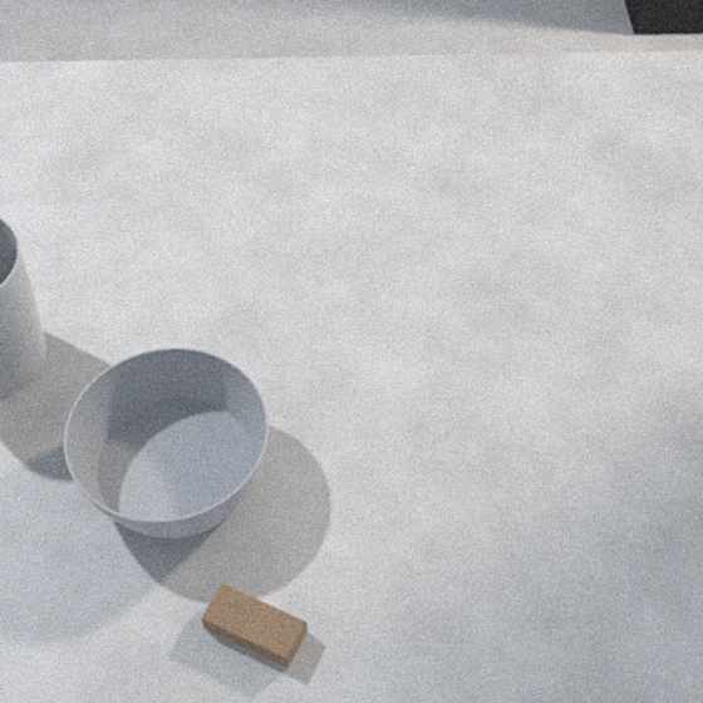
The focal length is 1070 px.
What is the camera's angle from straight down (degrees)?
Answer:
36
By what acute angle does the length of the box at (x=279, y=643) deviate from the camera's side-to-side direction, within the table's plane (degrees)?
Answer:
25
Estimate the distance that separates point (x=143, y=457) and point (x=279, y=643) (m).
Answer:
0.14
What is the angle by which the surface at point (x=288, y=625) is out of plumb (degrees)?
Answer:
90
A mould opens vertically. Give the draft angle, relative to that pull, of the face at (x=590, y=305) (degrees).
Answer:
90
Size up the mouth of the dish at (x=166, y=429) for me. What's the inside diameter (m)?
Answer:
0.11
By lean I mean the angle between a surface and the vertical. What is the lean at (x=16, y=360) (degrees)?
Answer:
5
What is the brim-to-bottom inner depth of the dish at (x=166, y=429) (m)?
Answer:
0.04
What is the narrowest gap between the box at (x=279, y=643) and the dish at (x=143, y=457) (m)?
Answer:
0.03
